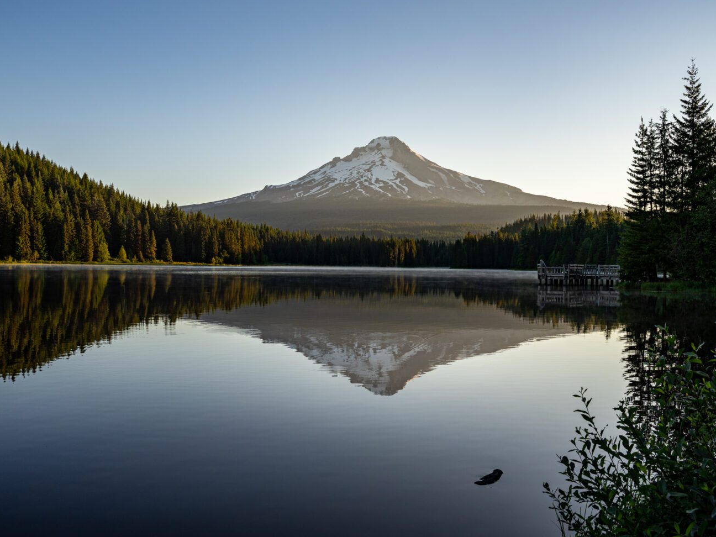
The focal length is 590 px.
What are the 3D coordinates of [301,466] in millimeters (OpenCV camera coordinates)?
(-829, 2904, 8610)

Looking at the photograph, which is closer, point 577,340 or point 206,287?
point 577,340

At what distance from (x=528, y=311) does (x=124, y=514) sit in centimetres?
3146

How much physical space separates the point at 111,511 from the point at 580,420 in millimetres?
8585

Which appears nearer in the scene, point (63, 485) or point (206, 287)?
point (63, 485)

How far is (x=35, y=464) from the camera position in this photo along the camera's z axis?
27.9 feet

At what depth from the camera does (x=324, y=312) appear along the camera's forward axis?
32283 mm

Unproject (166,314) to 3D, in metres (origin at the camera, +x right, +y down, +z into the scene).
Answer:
(-9.65, 2.30, 29.49)

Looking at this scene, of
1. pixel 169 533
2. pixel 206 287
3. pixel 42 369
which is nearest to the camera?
pixel 169 533

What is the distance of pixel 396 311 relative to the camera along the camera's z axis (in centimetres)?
3370

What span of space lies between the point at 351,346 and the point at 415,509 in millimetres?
13173

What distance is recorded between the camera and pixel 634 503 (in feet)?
18.7

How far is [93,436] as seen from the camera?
9.84 metres

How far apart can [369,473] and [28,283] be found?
48819mm

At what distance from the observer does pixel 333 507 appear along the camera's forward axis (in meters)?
7.28

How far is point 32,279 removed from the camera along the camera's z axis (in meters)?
54.4

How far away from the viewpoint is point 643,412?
39.0 feet

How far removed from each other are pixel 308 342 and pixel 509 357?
7050 millimetres

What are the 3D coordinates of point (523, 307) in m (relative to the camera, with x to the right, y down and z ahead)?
(10.93, 2.58, 38.63)

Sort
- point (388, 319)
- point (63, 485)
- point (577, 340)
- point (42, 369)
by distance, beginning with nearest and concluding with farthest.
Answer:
point (63, 485)
point (42, 369)
point (577, 340)
point (388, 319)

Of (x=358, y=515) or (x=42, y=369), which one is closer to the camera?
(x=358, y=515)

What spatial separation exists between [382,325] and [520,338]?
20.6ft

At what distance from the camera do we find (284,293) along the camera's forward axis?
152 ft
